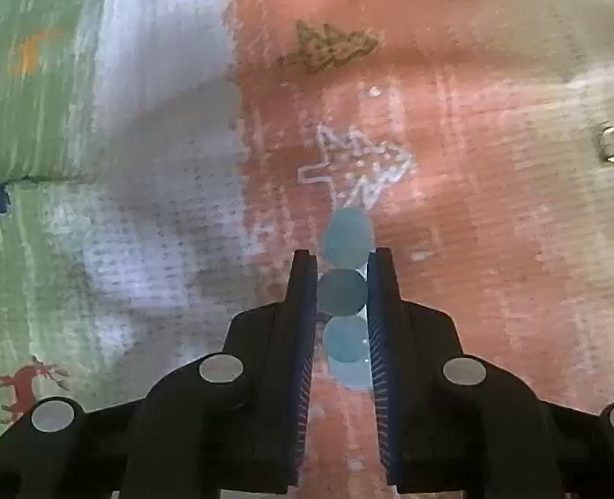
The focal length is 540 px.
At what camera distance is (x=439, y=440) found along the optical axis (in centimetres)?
7.4

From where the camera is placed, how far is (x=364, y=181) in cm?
20.2

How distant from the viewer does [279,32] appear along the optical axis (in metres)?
0.227

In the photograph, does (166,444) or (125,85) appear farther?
(125,85)

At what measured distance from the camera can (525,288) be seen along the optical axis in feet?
0.628

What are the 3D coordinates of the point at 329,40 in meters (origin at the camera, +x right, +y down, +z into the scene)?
(0.009, -0.091, 0.224)

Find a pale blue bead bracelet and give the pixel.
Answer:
(347, 291)

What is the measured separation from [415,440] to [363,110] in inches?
6.01

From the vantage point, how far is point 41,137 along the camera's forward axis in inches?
8.47

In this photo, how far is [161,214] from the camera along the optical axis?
0.643ft

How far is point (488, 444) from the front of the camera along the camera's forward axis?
0.068 m

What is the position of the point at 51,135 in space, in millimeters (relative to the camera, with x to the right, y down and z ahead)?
(-112, -45, 215)

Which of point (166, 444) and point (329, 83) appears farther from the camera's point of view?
point (329, 83)

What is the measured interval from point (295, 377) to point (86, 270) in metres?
0.136

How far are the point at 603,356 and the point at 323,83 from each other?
0.154 m

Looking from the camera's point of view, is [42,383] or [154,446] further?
[42,383]

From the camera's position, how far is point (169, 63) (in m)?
0.224

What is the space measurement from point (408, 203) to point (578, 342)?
85mm
